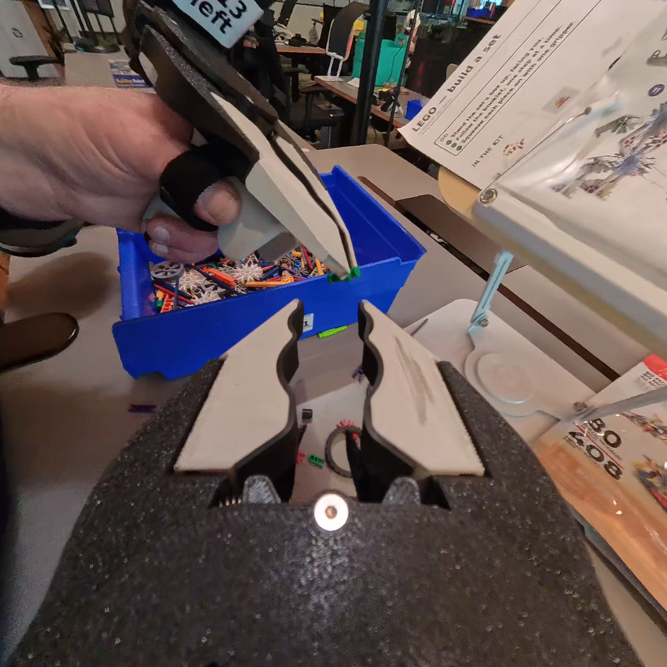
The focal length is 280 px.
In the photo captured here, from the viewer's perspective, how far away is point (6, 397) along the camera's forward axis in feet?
0.840

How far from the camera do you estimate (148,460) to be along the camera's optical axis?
2.51 inches

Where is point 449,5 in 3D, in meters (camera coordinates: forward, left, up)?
(3.338, -1.378, 3.914)

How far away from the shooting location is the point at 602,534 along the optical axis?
218mm

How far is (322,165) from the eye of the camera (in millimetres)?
638

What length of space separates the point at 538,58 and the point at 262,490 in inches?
13.73

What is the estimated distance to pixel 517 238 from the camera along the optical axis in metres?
0.201

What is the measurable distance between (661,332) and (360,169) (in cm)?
63.2

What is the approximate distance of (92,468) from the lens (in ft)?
0.749

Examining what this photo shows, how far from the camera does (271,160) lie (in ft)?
0.424

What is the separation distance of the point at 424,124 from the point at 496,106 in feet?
0.198

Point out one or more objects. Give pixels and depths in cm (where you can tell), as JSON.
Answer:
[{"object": "instruction sheet", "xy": [541, 90], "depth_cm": 21.7}, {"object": "black tyre ring", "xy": [337, 453]}, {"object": "booklet", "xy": [613, 469], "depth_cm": 25.9}, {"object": "green rod", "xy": [355, 272], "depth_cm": 14.5}, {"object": "blue bin", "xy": [202, 335], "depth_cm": 24.3}]

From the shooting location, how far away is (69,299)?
33.2 centimetres

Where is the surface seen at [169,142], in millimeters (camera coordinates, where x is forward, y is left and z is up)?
(138, 81, 94)

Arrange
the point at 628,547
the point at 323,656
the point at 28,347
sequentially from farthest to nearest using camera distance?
the point at 28,347 → the point at 628,547 → the point at 323,656

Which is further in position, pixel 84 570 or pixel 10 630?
pixel 10 630

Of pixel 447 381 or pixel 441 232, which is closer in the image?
pixel 447 381

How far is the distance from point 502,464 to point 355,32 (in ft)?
11.510
